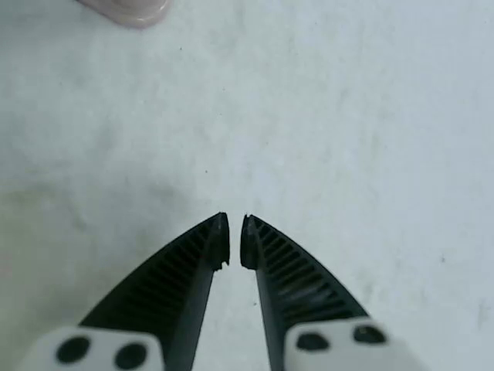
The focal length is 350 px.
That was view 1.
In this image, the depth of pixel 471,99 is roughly 11.3 inches.
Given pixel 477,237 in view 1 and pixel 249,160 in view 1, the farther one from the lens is pixel 477,237 in view 1.
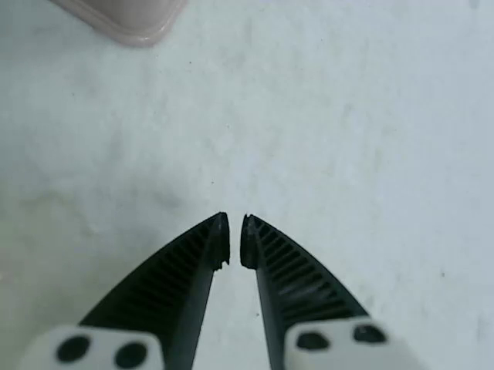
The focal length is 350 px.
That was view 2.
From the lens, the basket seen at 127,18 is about 7.0 inches away.
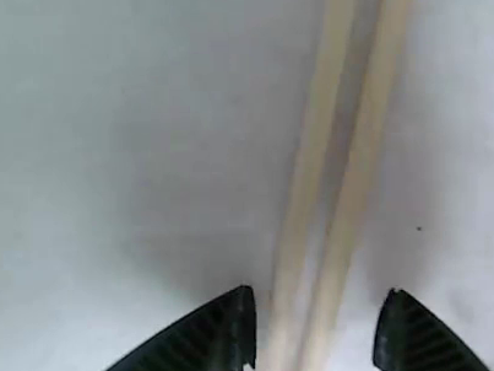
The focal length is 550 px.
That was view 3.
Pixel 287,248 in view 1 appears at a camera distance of 4.5 inches.
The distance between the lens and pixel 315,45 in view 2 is 9.5 inches.
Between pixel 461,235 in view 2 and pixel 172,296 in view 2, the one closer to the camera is pixel 172,296 in view 2.
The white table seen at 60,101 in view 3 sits 4.7 inches from the camera.
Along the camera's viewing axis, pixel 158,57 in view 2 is 7.9 inches out.
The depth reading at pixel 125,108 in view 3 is 4.7 inches.
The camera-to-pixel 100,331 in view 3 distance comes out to 5.1 inches.
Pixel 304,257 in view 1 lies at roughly 4.2 inches from the camera.
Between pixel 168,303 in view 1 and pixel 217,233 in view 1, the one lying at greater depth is pixel 217,233 in view 1.
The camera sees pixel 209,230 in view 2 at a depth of 5.0 inches.
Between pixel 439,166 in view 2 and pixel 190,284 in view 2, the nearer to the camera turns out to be pixel 190,284 in view 2.
